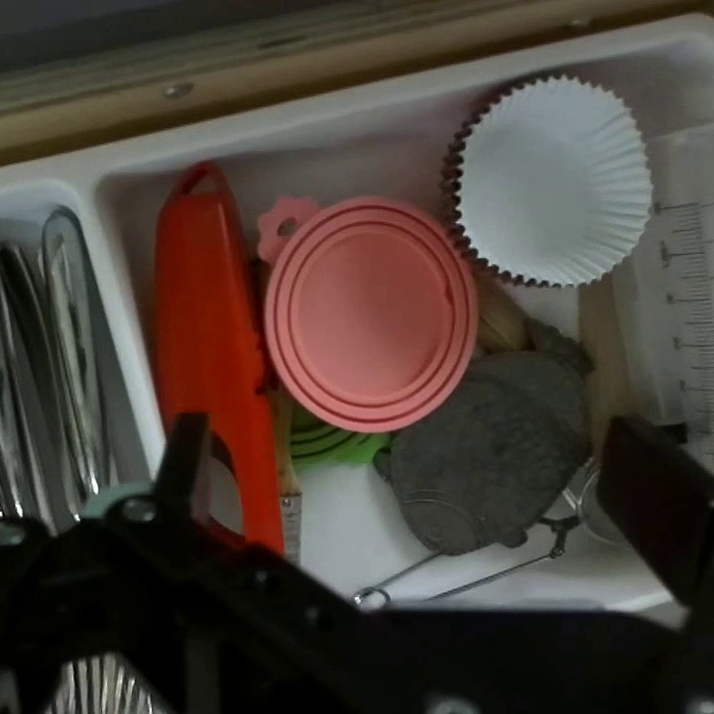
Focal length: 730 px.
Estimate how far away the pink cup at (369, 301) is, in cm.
28.1
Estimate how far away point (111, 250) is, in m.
0.254
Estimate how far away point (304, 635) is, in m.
0.081
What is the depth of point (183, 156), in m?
0.250
